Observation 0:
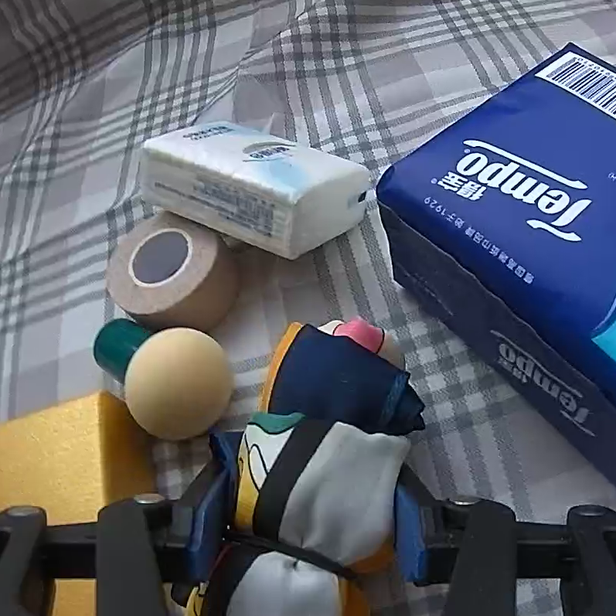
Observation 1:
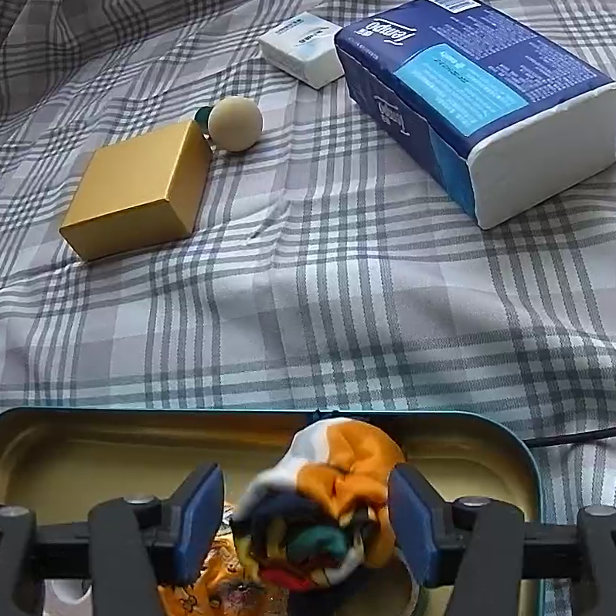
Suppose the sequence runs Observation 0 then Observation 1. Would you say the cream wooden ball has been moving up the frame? yes
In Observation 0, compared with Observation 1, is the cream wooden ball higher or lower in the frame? lower
